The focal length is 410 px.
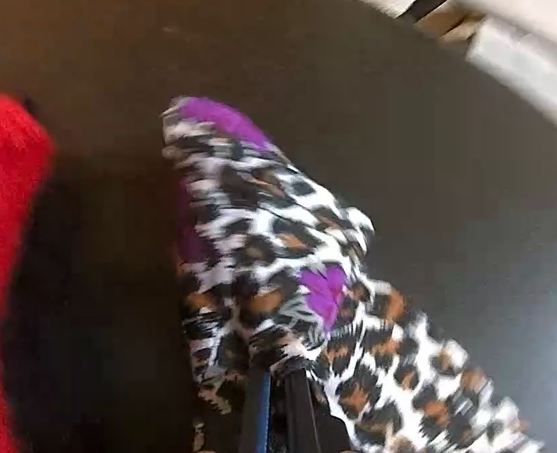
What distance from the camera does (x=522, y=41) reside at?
0.35m

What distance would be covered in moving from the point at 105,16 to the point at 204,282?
228 millimetres

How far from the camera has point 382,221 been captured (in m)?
0.17

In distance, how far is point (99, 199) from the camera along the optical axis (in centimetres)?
16.7

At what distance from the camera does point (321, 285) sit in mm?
124

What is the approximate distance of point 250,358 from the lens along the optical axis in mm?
116

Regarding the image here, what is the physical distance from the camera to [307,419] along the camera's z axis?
0.09 metres

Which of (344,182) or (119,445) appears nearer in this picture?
(119,445)

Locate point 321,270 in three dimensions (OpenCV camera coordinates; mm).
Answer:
(13, 14, 127)

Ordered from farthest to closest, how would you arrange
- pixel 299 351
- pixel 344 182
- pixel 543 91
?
pixel 543 91 → pixel 344 182 → pixel 299 351

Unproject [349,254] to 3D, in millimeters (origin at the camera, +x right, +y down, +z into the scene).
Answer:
(24, 9, 139)

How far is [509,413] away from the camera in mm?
132

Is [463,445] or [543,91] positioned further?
[543,91]

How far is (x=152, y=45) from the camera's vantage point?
0.745ft

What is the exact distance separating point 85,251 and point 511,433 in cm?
18.6

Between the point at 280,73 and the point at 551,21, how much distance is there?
387 millimetres

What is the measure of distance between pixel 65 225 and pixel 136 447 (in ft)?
0.32

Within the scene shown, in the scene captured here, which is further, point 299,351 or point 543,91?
point 543,91

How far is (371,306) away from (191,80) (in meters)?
0.15

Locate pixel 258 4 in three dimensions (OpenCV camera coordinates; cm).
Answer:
(-1.3, -15.6, 25.9)

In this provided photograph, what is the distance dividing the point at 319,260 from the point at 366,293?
29mm

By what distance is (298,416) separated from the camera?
0.09 meters

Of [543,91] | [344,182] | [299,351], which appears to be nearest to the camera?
[299,351]
